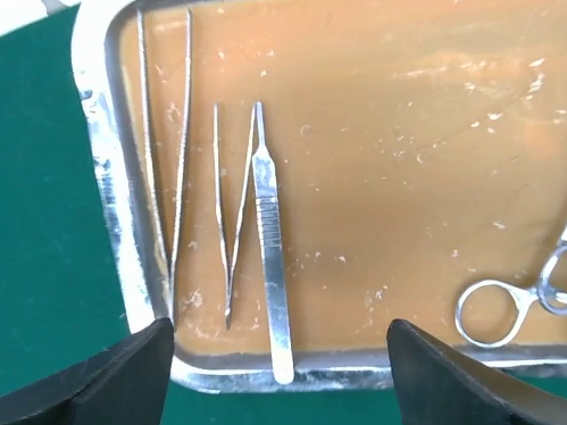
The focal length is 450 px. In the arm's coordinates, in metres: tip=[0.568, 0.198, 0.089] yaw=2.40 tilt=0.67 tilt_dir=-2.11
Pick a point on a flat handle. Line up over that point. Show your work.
Flat handle: pixel (268, 247)
Spot straight below the gripper: (301, 287)
Error right in the image ≈ -0.015 m
Error up in the image ≈ 0.019 m
Image right, in the arm's axes = (cos(yaw), sin(yaw)) = (cos(2.40), sin(2.40)) = (-0.737, 0.675)
Image up, in the arm's axes = (-sin(yaw), cos(yaw)) = (-0.675, -0.737)
Move = error right × image right + error up × image up = -0.015 × (-0.737, 0.675) + 0.019 × (-0.675, -0.737) = (-0.002, -0.024) m
Goal = tip + move = (0.568, 0.198) + (-0.002, -0.024) = (0.566, 0.174) m
Distance to move = √((-0.002)² + (-0.024)²) = 0.024 m
Lined up to begin with (within 0.02 m)? 0.024 ≥ 0.02, so no
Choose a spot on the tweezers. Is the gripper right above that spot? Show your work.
Tweezers: pixel (228, 294)
Spot straight below the gripper: (301, 287)
Error right in the image ≈ -0.035 m
Error up in the image ≈ -0.005 m
Image right, in the arm's axes = (cos(yaw), sin(yaw)) = (cos(2.40), sin(2.40)) = (-0.737, 0.675)
Image up, in the arm's axes = (-sin(yaw), cos(yaw)) = (-0.675, -0.737)
Move = error right × image right + error up × image up = -0.035 × (-0.737, 0.675) + (-0.005) × (-0.675, -0.737) = (0.029, -0.020) m
Goal = tip + move = (0.568, 0.198) + (0.029, -0.020) = (0.597, 0.178) m
Distance to move = √(0.029² + (-0.020)²) = 0.035 m
Lined up (within 0.02 m)? 0.035 ≥ 0.02, so no
